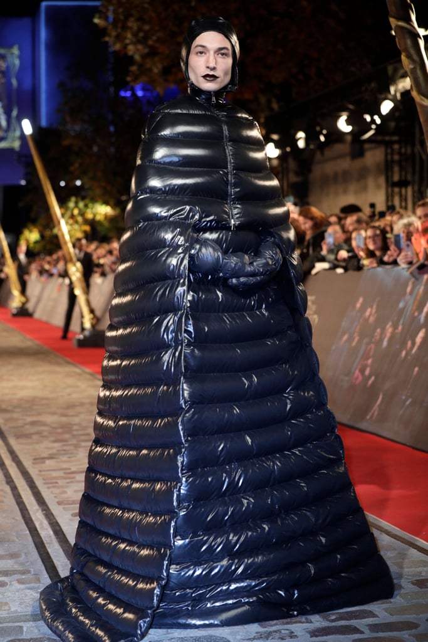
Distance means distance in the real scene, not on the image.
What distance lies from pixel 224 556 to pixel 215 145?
5.44 ft

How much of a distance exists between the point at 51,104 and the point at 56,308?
2170cm

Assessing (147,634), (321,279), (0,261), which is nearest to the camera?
(147,634)

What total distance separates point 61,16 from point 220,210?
41619 mm

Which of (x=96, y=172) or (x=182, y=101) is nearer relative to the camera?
(x=182, y=101)

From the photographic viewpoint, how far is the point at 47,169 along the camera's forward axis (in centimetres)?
3228

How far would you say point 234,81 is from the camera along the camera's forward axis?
4.18 metres

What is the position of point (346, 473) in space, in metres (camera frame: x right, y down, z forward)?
(0.58, 0.67, 4.19)

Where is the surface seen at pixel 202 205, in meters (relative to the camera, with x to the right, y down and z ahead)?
(-0.05, -0.47, 3.91)

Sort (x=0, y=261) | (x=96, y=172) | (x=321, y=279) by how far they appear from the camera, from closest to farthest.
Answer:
(x=321, y=279)
(x=96, y=172)
(x=0, y=261)

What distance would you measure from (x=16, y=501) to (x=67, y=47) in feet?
136

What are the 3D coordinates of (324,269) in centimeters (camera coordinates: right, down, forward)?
(112, -51, 962)

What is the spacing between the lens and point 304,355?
165 inches

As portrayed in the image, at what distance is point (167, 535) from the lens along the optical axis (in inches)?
143

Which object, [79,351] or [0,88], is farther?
[0,88]

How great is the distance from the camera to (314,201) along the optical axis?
73.6ft

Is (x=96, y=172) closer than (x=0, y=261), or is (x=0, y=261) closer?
(x=96, y=172)

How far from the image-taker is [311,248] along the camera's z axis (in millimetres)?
10688

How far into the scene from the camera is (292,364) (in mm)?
4117

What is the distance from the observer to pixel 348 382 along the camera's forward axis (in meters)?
8.30

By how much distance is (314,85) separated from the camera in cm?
1778

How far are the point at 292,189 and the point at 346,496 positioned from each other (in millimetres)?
18790

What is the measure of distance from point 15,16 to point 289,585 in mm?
45258
